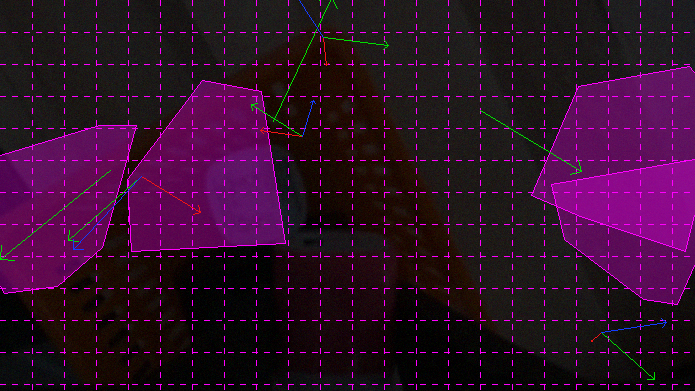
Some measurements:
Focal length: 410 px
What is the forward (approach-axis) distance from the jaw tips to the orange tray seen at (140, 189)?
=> ~40 millimetres.
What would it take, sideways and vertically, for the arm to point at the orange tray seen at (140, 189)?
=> Left: 66 millimetres / up: 19 millimetres.
